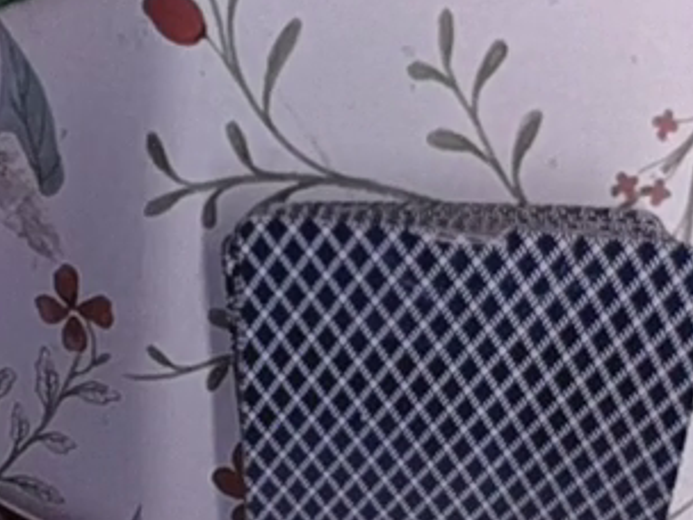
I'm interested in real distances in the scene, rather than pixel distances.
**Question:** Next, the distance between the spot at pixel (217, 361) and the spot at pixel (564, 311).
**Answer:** They're about 6.0 cm apart.

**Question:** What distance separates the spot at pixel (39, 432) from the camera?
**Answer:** About 14.1 cm from the camera.

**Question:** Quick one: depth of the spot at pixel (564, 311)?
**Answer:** 9.7 cm or so.

